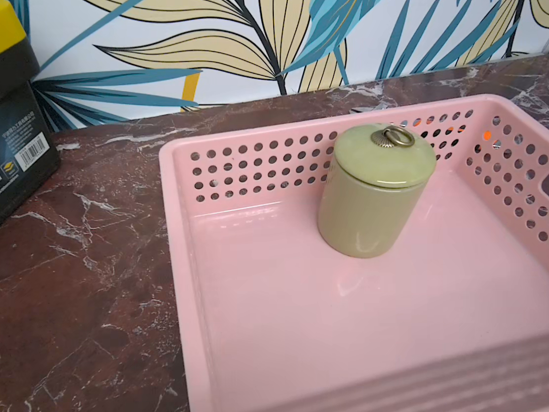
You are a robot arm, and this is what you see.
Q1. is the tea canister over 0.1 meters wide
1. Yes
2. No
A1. 2.

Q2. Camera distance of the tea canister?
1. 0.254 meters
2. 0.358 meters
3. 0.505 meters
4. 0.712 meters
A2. 1.

